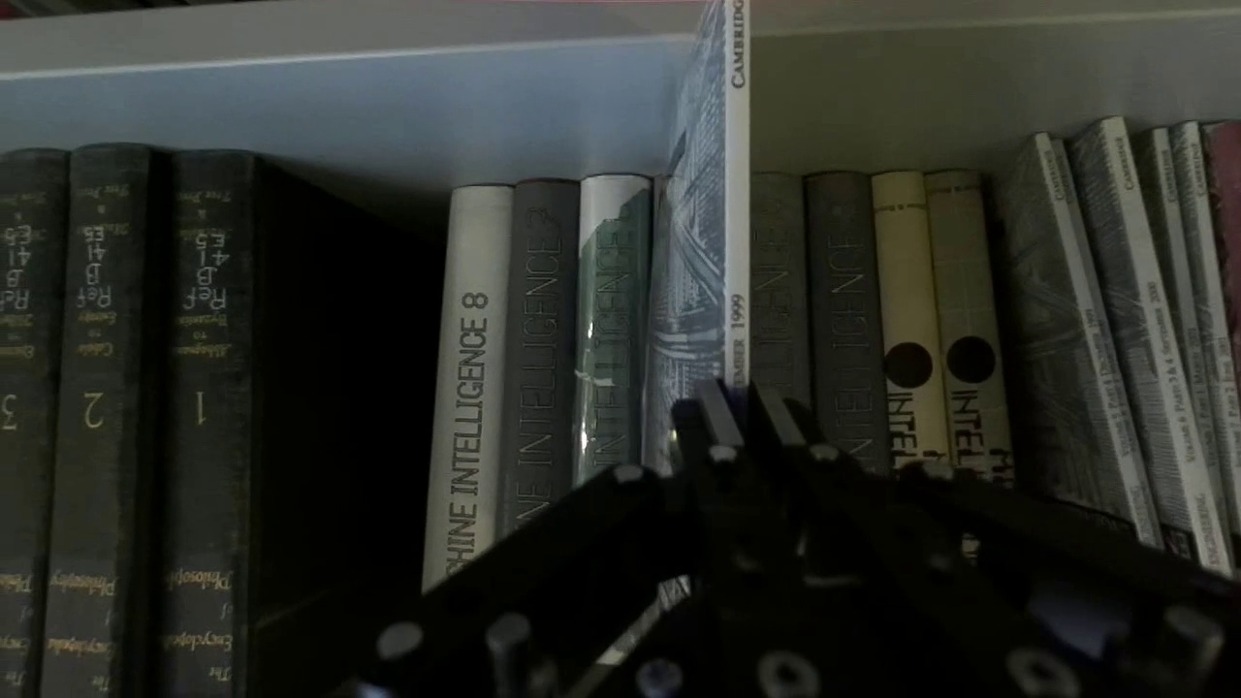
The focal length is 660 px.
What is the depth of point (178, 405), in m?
0.317
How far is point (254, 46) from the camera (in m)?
0.249
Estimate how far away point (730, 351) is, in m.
0.160
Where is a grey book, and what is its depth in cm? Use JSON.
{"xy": [846, 323], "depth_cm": 34.2}
